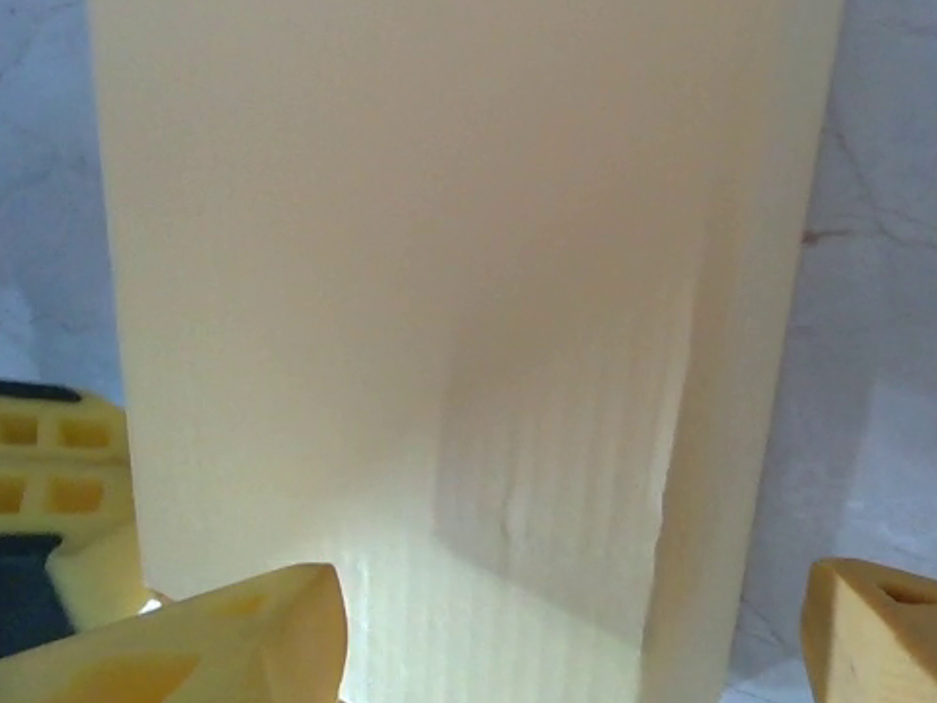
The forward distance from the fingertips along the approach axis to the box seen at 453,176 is 0.7 inches.
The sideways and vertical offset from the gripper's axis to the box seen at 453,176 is 0.5 inches to the left and 1.9 inches up.
